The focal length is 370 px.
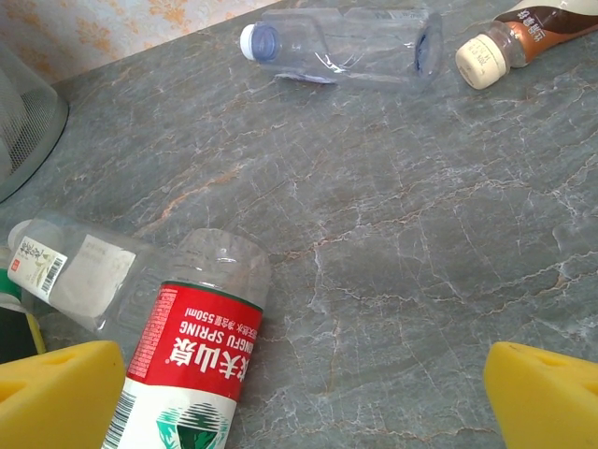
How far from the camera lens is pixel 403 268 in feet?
0.716

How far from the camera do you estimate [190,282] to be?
20.5 cm

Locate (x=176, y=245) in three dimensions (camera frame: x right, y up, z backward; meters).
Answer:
(-0.106, -0.020, -0.305)

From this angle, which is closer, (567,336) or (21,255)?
(567,336)

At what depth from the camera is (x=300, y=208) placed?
0.889 feet

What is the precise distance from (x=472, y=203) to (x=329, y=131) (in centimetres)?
12.7

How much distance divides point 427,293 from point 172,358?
14.2 centimetres

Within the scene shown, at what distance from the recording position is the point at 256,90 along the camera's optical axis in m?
0.362

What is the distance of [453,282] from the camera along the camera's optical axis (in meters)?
0.203

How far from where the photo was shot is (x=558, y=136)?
21.8 centimetres

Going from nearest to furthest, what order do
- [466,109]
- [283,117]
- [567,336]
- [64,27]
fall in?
[567,336]
[466,109]
[283,117]
[64,27]

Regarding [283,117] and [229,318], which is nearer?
[229,318]

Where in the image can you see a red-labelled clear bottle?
(201, 355)

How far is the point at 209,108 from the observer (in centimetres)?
37.9

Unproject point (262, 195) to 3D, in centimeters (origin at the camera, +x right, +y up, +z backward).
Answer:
(-3.2, 2.1, -29.3)

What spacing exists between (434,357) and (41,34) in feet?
2.169

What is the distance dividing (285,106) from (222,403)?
0.810 feet

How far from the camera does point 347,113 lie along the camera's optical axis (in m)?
0.297
